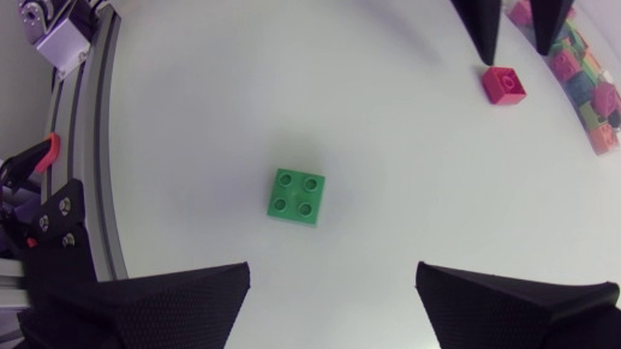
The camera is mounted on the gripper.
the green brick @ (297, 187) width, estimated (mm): 31
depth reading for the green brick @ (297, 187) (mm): 170
